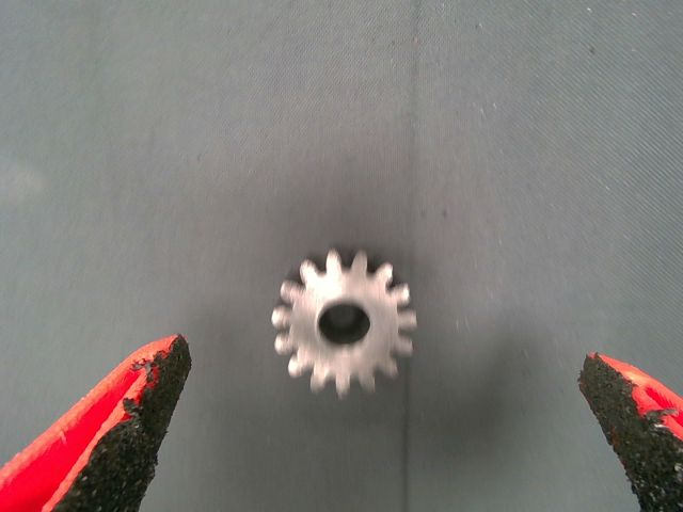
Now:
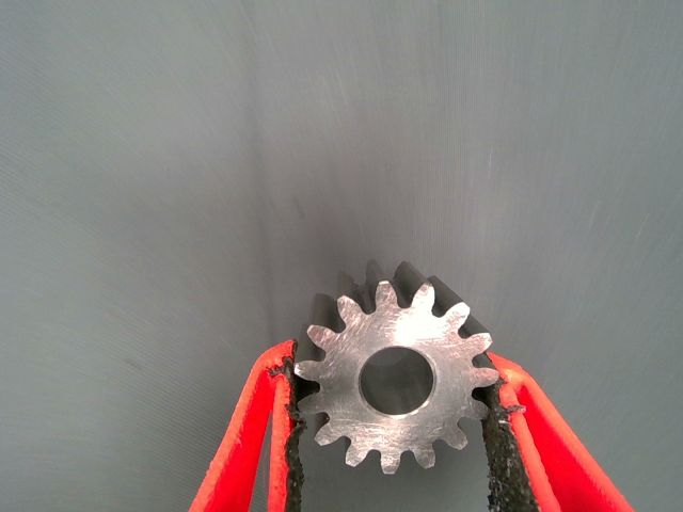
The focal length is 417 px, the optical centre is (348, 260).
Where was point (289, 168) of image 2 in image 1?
[432, 165]
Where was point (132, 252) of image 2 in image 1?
[281, 237]
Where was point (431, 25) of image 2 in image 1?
[577, 33]
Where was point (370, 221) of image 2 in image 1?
[504, 220]
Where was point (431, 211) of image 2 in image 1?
[563, 214]
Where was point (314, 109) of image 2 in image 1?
[459, 110]
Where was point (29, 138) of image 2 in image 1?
[202, 128]
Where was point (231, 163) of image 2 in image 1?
[378, 159]
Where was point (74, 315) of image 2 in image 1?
[223, 293]
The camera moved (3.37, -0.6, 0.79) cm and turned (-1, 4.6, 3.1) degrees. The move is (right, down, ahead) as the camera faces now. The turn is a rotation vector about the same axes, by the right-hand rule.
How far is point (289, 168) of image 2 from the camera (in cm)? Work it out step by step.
Same point in image 1: (432, 165)
Lens distortion: small
Corrected for the turn = (432, 165) rotated by (1, -4.6, -3.1) degrees = (393, 155)
Disparity in x = 393 − 289 = 104 px
Pixels from centre = 393 − 348 = 45 px
Depth = (focal length × move right − pixels from centre × move ahead) ÷ disparity = (417 × 3.37 − 45 × 0.79) ÷ 104 = (1405.29 − 35.55) ÷ 104 = 1369.74 ÷ 104 = 13.2 cm
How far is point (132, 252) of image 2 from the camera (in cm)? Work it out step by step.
Same point in image 1: (281, 237)
Lens distortion: small
Corrected for the turn = (281, 237) rotated by (1, -4.6, -3.1) degrees = (245, 234)
Disparity in x = 245 − 132 = 113 px
Pixels from centre = 245 − 348 = -103 px
Depth = (focal length × move right − pixels from centre × move ahead) ÷ disparity = (417 × 3.37 − (-103) × 0.79) ÷ 113 = (1405.29 − (-81.37)) ÷ 113 = 1486.66 ÷ 113 = 13.2 cm
